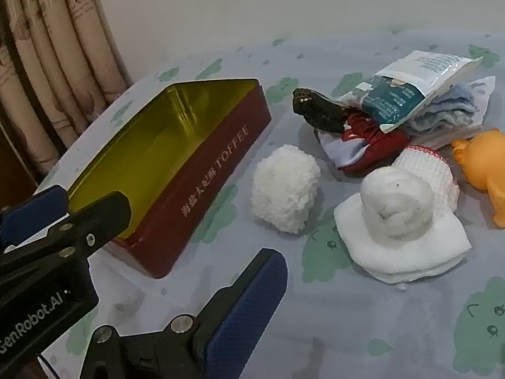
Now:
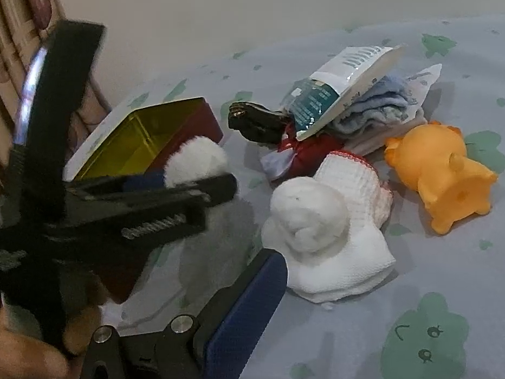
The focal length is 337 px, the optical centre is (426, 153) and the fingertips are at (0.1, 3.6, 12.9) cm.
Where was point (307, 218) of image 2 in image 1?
[405, 204]
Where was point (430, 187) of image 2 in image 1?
[499, 185]
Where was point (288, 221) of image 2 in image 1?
[385, 205]
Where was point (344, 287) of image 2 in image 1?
[421, 269]
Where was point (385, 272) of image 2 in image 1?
[460, 257]
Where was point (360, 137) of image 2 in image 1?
[427, 135]
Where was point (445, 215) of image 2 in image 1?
out of view
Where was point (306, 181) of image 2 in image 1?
[400, 171]
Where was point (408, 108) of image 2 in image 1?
[474, 114]
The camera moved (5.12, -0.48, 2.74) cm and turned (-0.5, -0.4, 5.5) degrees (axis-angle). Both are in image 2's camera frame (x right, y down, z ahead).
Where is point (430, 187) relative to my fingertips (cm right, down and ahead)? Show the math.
In image 1: (499, 185)
Lens distortion: small
Corrected for the turn = (499, 185) rotated by (0.5, 0.4, -5.5) degrees = (504, 175)
Shift in x = 504 − 430 = 74 px
Pixels from centre = 504 − 426 = 78 px
Depth = (focal length × move right − pixels from centre × move ahead) ÷ shift = (337 × 5.12 − 78 × 2.74) ÷ 74 = (1725.44 − 213.72) ÷ 74 = 1511.72 ÷ 74 = 20.4 cm
Right of the camera = (x − centre x) × depth ÷ focal length = (430 − 426) × 20.4 ÷ 337 = 0.2 cm
Down from the camera = (y − centre y) × depth ÷ focal length = (187 − 153) × 20.4 ÷ 337 = 2.1 cm
From the fingertips = (right, down, depth) − fingertips = (0.2, 2.1, 20.4) − (0.1, 3.6, 12.9) = (0.1, -1.5, 7.5) cm
Between the fingers? no
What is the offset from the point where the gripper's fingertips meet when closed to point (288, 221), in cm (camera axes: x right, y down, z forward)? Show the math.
In image 1: (385, 205)
Lens distortion: too large to triangulate
Depth ≈ 15.8 cm
Right of the camera ≈ -7.0 cm
Down from the camera ≈ 3.4 cm
From the fingertips = (right, down, depth) − fingertips = (-7.0, 3.4, 15.8) − (0.1, 3.6, 12.9) = (-7.1, -0.2, 2.9) cm
Between the fingers? no
